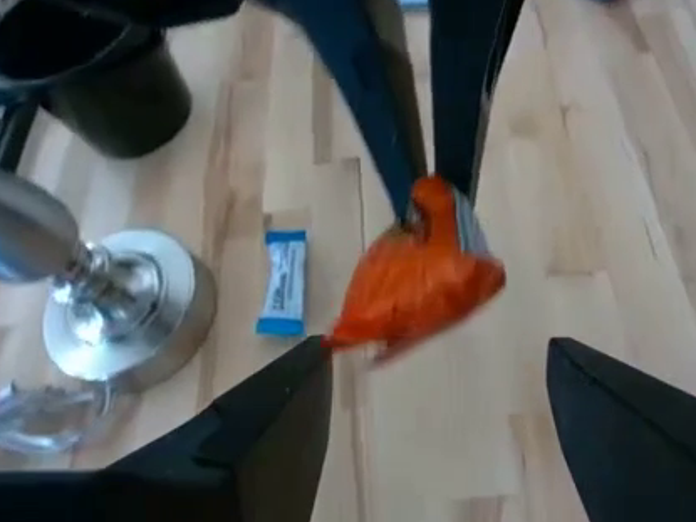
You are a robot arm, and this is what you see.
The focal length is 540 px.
[request] I'd like the distance from the camera to point [498, 326]. Tell me briefly.
[reply] Maybe 372 mm.
[request] Determine whether point [56, 427] is positioned at a distance of less than 300 mm from the camera. Return a boolean.
[reply] False
[request] What is the Euclidean distance between point [56, 427] and point [497, 328]? Tell me briefly.
[reply] Somewhere around 331 mm.
[request] Can you tell how far point [163, 299] is from the camera? Answer in a sentence.
[reply] That's 411 mm.
[request] please estimate depth for point [509, 168]
Tell me briefly.
[reply] 433 mm.
[request] Estimate the distance that separates point [200, 361] and point [163, 299]. Tell me briefly.
[reply] Best guess: 54 mm.
[request] distance camera point [673, 405]
Answer in a sentence.
[reply] Its depth is about 71 mm.
